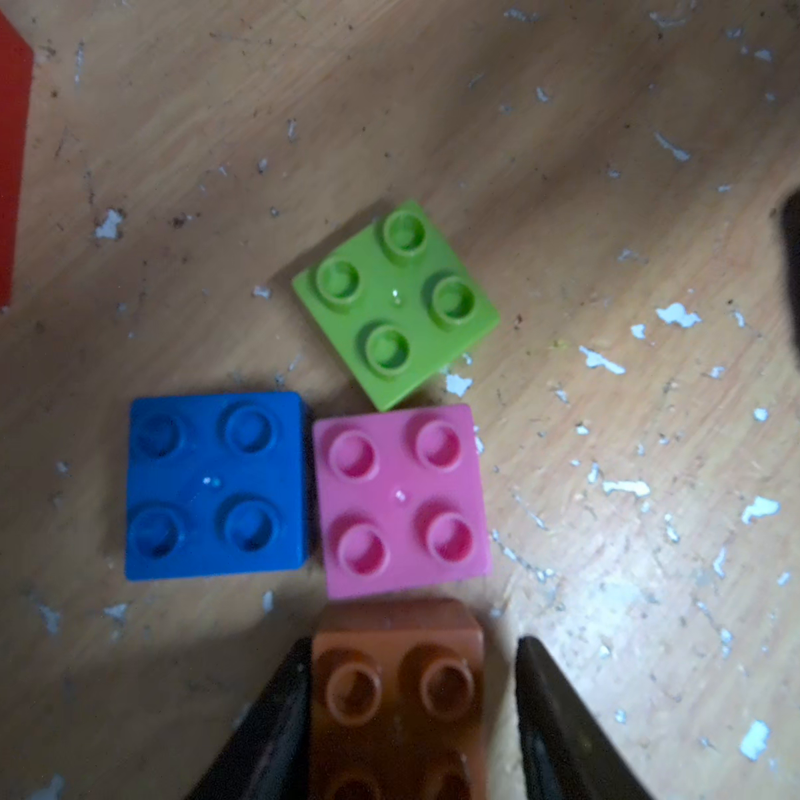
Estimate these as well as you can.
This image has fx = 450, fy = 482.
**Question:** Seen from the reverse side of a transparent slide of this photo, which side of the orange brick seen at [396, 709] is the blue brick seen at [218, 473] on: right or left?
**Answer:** right

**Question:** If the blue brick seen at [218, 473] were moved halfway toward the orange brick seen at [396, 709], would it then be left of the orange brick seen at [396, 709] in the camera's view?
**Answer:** yes

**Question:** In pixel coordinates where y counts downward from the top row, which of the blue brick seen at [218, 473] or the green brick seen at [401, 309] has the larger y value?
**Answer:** the blue brick

